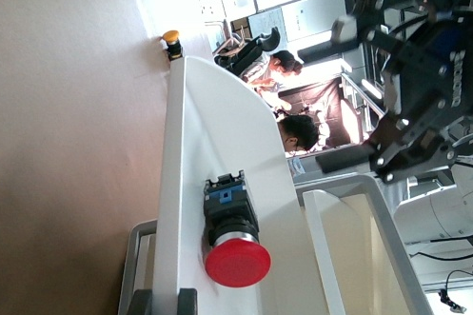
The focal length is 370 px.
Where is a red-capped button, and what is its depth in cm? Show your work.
Pixel: (237, 263)
Edges: (205, 262), (270, 262)
Size in the image = 270 - 205 = 65 px
Real size: about 3.9 cm
Depth = focal length * real size / size in the image = 370 * 3.9 / 65 = 22.2 cm
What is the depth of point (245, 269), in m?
0.218
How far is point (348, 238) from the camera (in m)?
0.397
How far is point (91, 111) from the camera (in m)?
0.435
